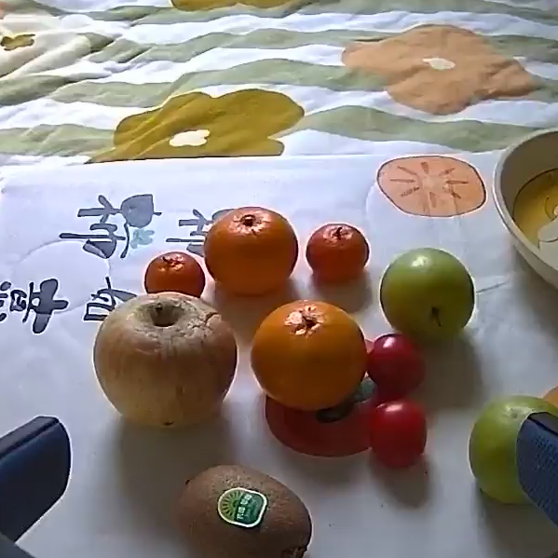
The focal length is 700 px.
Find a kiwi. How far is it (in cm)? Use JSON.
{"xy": [239, 515], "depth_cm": 28.9}
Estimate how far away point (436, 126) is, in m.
0.912
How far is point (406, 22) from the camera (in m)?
1.141
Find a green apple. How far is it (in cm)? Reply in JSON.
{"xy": [426, 292], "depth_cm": 38.3}
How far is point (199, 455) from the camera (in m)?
0.353
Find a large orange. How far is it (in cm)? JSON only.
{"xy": [306, 343], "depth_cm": 35.2}
